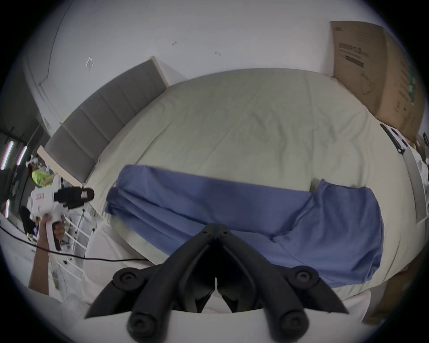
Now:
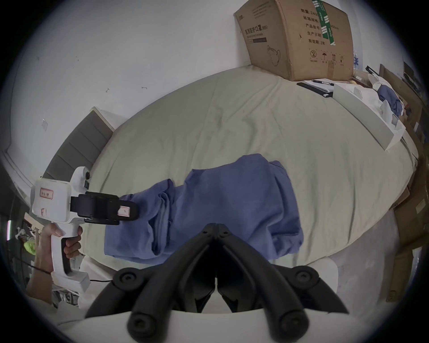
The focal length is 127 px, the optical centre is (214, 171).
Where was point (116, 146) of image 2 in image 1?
[173, 102]
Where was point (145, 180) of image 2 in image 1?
[240, 162]
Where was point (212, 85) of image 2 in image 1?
[302, 81]
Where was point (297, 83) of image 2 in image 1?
[380, 124]
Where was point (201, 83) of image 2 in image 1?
[286, 73]
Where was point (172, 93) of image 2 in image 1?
[249, 70]
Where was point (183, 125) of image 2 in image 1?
[286, 112]
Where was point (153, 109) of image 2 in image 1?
[227, 78]
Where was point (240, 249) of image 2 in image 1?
on the gripper
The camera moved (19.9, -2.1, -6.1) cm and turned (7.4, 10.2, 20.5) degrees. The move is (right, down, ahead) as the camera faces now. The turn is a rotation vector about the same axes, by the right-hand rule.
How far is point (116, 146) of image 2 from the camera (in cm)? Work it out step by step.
Same point in image 1: (173, 102)
Lens distortion: too large to triangulate
Depth by eye ≈ 65.5 cm
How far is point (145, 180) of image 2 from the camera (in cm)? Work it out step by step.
Same point in image 1: (240, 162)
Lens distortion: too large to triangulate
Depth by eye ≈ 32.9 cm
